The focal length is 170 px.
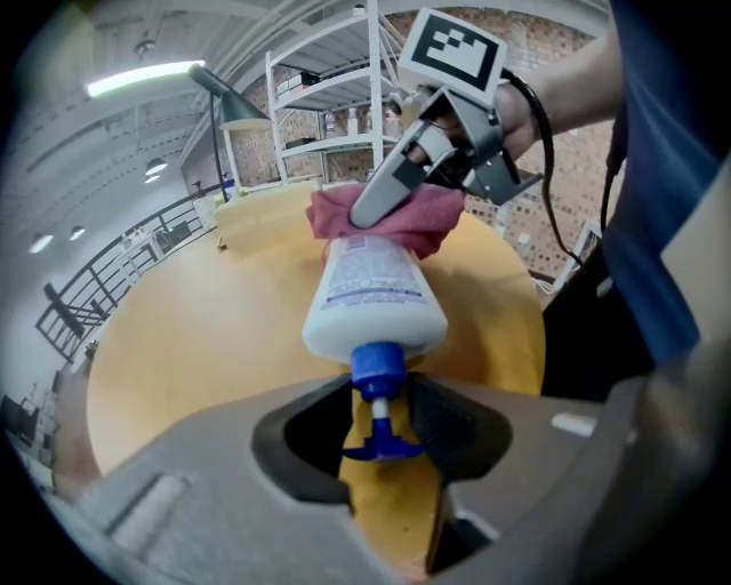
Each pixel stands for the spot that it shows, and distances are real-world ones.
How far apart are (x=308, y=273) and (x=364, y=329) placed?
154 mm

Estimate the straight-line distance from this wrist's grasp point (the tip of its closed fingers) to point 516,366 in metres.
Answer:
0.111

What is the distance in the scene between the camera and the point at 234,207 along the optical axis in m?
0.278

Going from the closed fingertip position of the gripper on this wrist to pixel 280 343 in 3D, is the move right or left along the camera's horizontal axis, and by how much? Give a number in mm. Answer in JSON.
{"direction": "left", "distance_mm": 91}

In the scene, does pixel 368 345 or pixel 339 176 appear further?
pixel 339 176

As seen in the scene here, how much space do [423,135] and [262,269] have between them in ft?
0.845

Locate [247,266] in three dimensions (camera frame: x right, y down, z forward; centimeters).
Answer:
(-20.2, -3.8, 24.1)

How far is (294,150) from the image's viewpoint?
3.397ft

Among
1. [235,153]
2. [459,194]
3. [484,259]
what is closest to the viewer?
[459,194]

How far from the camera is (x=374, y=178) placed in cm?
11.9

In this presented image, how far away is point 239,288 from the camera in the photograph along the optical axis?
201 mm

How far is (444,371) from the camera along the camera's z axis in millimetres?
116

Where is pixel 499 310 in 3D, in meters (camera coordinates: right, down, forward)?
(0.133, 0.021, 0.156)

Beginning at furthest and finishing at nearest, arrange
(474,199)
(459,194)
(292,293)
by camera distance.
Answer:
(474,199) → (292,293) → (459,194)

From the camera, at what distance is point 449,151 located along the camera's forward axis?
0.322 ft

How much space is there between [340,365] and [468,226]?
0.357 metres

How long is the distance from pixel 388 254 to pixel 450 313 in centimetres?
8.8

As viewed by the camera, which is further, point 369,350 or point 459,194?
point 459,194

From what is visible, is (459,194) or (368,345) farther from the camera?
(459,194)

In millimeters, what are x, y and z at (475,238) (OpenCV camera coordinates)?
(189, -96, 282)

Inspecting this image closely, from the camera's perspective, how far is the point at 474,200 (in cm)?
123.6

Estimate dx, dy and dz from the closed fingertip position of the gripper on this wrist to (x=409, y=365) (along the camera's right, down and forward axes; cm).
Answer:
(2.0, 0.4, 1.4)

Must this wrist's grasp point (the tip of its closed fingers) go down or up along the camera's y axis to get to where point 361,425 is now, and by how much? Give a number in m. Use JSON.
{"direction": "down", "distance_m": 0.034}

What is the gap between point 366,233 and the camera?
6.12 inches

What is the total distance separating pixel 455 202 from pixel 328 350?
144 mm

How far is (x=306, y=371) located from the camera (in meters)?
0.122

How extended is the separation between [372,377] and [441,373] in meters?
0.061
